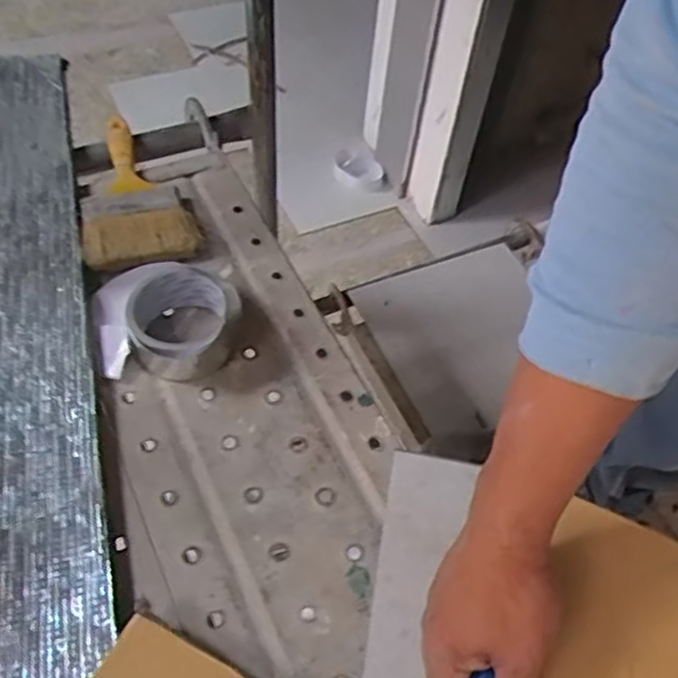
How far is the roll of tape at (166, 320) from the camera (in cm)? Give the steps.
Edges: (92, 311), (241, 311)
Actual size ≈ 12.6 cm
Apparent size = 241 - 92 = 149 px
Focal length ≈ 710 px
Distance = focal length * actual size / apparent size = 710 * 12.6 / 149 = 60.0 cm
